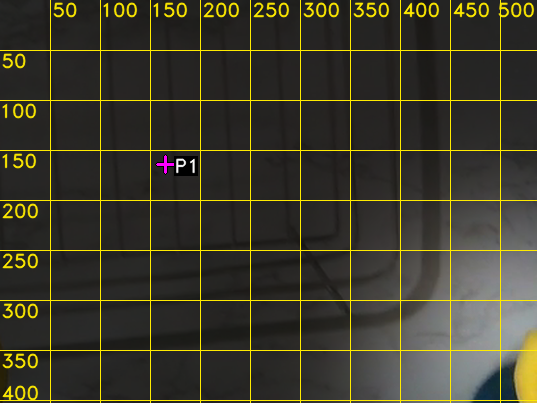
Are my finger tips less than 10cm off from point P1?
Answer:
No
